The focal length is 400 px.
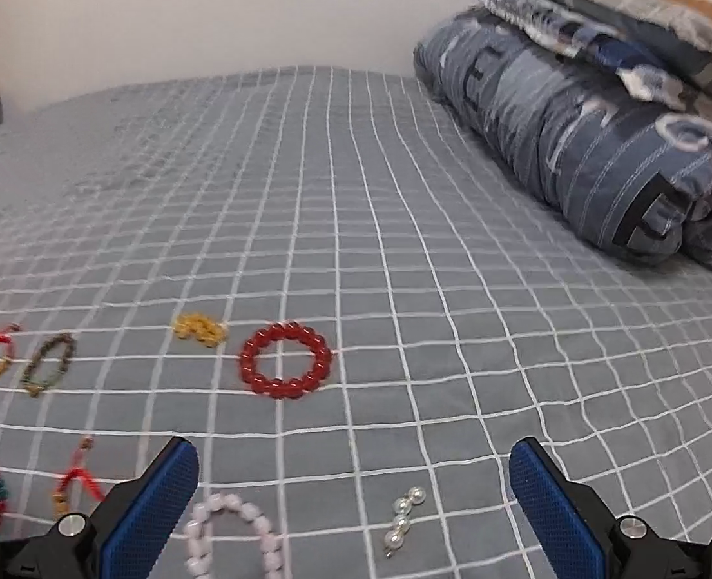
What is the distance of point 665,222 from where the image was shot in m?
0.374

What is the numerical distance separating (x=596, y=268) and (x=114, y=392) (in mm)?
552

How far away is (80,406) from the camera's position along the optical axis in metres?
0.246

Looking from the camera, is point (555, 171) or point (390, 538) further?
point (555, 171)

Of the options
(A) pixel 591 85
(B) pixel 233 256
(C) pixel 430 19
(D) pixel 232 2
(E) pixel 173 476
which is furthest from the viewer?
(C) pixel 430 19

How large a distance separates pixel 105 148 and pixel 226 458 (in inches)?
31.66

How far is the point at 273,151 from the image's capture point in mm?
694

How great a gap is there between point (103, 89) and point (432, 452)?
4.392 feet

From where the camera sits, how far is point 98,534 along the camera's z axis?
0.057m

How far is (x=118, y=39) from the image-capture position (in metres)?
0.868

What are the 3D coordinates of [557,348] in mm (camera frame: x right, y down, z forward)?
(185, 50, 328)

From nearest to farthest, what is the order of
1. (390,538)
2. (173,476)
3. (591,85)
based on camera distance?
(173,476)
(390,538)
(591,85)

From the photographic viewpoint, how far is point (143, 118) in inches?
32.61

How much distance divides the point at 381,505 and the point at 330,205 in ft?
1.329

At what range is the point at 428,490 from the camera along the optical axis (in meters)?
0.231

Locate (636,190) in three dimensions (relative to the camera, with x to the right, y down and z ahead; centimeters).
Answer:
(34.1, -13.2, 38.8)

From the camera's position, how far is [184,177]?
0.598 m

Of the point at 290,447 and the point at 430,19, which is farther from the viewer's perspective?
the point at 430,19

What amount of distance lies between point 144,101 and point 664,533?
50.25 inches

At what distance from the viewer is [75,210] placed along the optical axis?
1.683 feet

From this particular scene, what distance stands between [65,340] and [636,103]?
72.3cm

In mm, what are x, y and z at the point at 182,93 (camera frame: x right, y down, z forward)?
(-471, -549, 923)

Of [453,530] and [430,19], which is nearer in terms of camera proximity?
[453,530]
